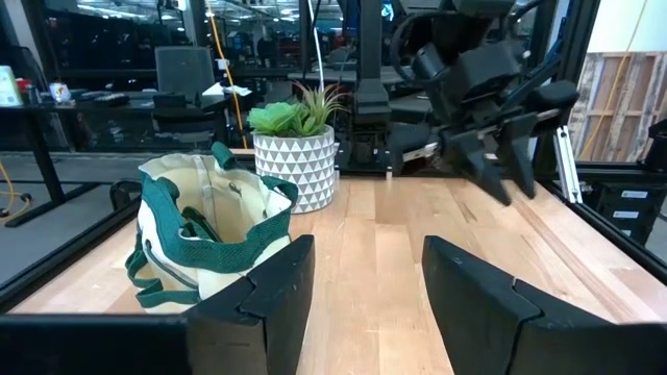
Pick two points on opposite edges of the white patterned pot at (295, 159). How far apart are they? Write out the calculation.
Real size ~ 12.4 cm
Edge pixels: (293, 137), (302, 212)
Size in pixels = sqrt((302 - 293)**2 + (212 - 137)**2) = 76 px
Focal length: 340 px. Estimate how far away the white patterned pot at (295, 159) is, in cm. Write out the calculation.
Depth = focal length * real size / size in pixels = 340 * 12.4 / 76 = 55.5 cm
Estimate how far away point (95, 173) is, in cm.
304.8
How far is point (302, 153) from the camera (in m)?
0.517
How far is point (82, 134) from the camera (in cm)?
345.9
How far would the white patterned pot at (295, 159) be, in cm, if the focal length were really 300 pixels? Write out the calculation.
Depth = focal length * real size / size in pixels = 300 * 12.4 / 76 = 48.9 cm
